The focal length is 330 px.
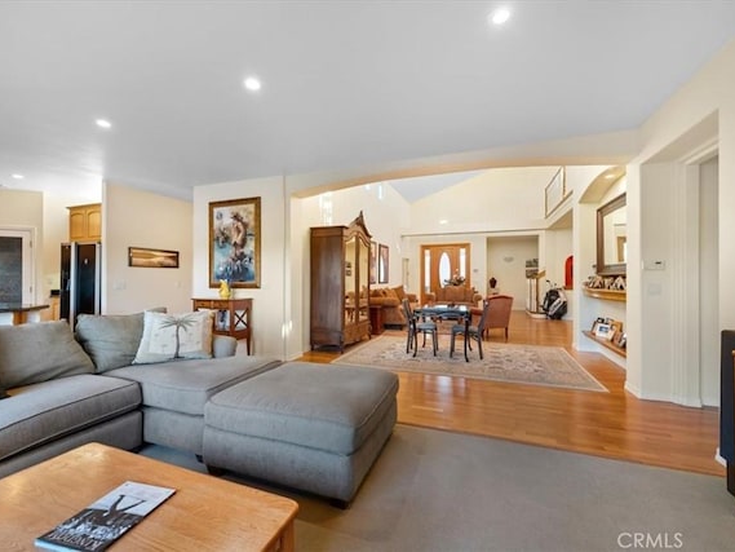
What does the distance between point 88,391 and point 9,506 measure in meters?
1.05

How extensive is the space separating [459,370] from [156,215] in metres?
5.46

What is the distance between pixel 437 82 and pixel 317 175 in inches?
91.2

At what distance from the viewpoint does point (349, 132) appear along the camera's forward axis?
3.30 meters

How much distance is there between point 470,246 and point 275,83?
969 cm

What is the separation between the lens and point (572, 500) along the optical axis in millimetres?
1777

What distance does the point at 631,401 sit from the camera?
3146 mm

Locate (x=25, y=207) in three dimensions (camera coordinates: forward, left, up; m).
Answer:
(5.52, 5.87, 1.17)

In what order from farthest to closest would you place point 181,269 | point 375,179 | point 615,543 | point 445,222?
point 445,222, point 181,269, point 375,179, point 615,543

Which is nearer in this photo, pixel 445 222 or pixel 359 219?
pixel 359 219

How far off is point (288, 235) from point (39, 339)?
112 inches

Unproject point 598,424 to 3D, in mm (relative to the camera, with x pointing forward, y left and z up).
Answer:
(2676, -1838, -1184)

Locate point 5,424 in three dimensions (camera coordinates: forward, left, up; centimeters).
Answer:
(158, 178, -73)

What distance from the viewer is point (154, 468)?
4.30ft

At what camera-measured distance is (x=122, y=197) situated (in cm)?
503

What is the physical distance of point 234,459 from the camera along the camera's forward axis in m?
1.87

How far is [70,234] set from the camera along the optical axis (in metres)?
5.71

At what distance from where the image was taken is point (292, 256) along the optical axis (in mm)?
4710

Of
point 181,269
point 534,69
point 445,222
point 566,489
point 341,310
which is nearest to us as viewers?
point 566,489

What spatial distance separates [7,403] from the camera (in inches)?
68.2

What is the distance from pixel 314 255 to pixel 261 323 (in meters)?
1.34

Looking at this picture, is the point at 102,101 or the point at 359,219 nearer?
the point at 102,101

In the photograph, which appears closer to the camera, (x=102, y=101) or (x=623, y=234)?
(x=102, y=101)
